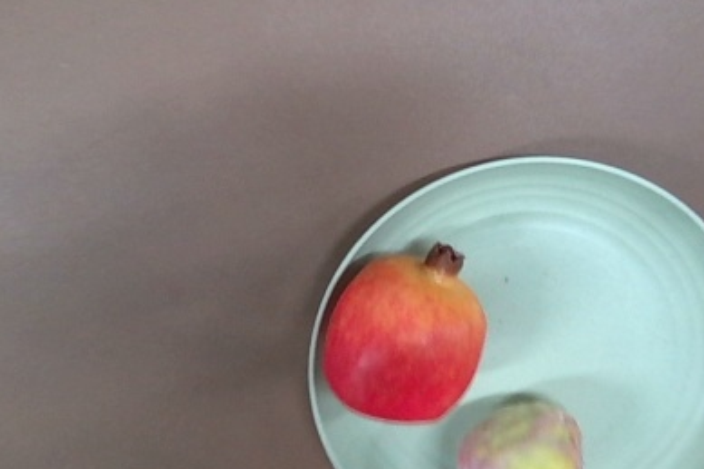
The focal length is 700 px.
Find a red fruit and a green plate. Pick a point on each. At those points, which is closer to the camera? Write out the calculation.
Red fruit: pixel (406, 328), depth ≈ 29.8 cm
Green plate: pixel (619, 306), depth ≈ 36.1 cm
Depths: 29.8 < 36.1
Answer: red fruit
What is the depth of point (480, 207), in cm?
34.5
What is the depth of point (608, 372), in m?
0.372
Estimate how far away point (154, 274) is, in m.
0.361
